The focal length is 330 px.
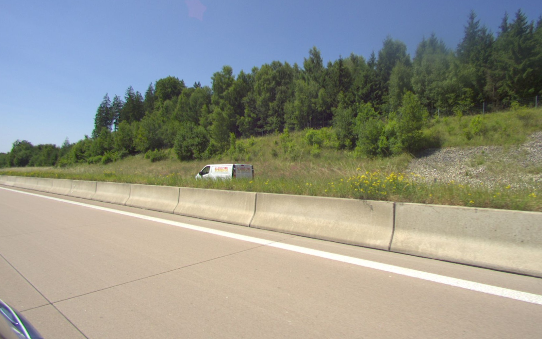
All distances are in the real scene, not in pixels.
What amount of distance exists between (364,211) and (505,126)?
110 feet

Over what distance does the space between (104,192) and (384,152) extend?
2769 centimetres

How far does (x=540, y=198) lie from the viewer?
4.57m

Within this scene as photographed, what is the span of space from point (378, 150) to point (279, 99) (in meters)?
32.0

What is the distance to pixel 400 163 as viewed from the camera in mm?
31635

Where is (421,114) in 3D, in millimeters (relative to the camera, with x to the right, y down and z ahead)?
(15700, -5599, 33523)

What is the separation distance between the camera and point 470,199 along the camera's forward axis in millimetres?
5191

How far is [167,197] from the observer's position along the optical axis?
10927 millimetres

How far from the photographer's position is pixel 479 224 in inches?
189

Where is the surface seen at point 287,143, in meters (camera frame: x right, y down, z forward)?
(2.49, -3.81, 49.48)

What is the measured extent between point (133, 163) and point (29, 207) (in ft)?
214

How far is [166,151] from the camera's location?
76958 mm

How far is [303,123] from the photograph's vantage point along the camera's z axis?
188ft

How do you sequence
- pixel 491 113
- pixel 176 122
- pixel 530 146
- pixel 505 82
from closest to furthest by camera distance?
pixel 530 146 → pixel 505 82 → pixel 491 113 → pixel 176 122

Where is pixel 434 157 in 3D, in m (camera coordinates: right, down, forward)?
(16.01, -1.12, 31.53)

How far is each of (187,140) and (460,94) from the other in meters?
44.6

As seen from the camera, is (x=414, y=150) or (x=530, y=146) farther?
(x=414, y=150)

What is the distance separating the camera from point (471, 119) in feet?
118

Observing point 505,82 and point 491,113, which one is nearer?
point 505,82

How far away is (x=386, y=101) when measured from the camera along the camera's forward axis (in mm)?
50679

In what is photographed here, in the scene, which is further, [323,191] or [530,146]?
[530,146]

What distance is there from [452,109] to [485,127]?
12400 mm

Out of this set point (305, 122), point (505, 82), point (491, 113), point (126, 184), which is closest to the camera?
point (126, 184)
